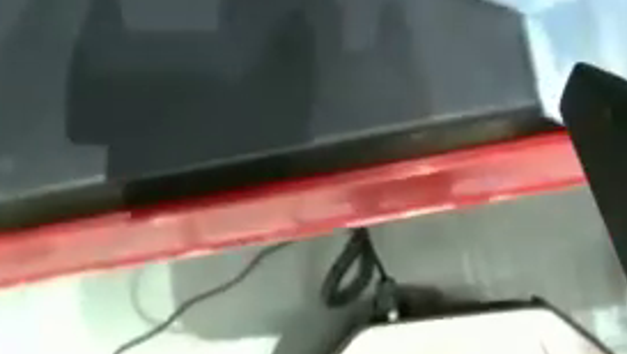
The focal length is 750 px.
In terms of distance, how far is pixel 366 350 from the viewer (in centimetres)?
94.8

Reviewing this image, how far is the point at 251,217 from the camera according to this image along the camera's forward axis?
0.24 m

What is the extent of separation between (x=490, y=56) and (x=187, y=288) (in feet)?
3.12

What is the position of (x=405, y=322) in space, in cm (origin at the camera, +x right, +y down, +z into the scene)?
(10.7, 17.4, 95.6)

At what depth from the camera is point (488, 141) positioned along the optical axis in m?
0.25

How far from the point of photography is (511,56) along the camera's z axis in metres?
0.24

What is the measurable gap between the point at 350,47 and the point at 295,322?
978 mm

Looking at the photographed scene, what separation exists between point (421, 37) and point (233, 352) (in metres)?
1.00

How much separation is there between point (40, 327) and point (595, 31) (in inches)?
41.73

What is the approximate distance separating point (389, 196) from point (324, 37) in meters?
0.05

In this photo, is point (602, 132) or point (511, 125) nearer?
point (602, 132)

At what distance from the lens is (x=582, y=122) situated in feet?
0.42

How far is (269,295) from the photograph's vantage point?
45.78 inches

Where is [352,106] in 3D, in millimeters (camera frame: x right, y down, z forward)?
(11, -22, 234)

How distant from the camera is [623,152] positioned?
4.56 inches

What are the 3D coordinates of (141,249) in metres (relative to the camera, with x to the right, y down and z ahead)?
(-0.055, 0.023, 0.238)

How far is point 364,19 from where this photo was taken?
0.23m

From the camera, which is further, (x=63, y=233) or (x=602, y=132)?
(x=63, y=233)

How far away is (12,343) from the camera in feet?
3.65

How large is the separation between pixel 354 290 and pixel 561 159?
3.095ft
